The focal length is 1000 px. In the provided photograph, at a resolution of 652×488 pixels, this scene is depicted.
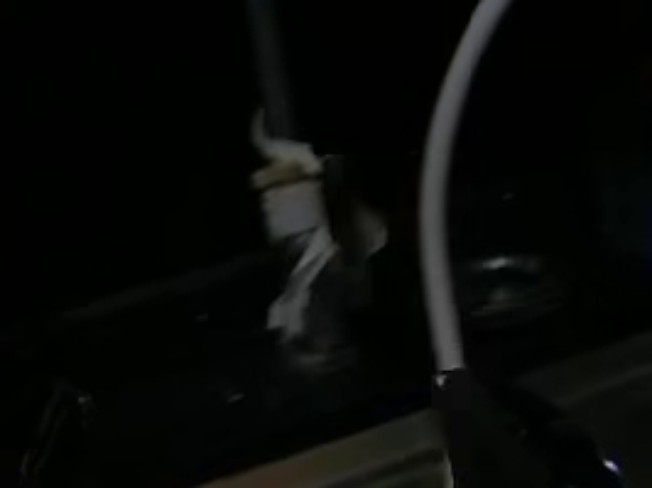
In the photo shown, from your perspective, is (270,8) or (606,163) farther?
(606,163)

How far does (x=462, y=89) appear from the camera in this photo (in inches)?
16.26

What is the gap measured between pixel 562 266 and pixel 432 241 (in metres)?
0.134

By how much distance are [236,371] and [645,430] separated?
19.6 centimetres

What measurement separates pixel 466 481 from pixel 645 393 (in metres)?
0.420

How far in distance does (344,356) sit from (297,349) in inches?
0.92

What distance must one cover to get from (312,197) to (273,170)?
0.023 meters

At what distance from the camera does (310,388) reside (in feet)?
1.581

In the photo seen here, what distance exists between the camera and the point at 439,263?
0.451 m

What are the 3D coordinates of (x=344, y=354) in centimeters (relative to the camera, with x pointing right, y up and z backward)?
(0.8, -5.4, -49.3)

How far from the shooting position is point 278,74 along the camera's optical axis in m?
0.454

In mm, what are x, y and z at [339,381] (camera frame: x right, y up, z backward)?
(6, -65, -483)

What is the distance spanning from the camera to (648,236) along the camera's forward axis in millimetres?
559

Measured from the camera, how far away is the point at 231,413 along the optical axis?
47.2 cm

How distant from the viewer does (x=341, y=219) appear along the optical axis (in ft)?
1.425

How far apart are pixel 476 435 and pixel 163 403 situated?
1.330 ft

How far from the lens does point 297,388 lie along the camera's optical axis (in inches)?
19.03

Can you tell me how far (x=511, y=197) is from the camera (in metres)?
0.577

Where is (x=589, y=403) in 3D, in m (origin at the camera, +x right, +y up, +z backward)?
(0.121, -0.075, -0.489)
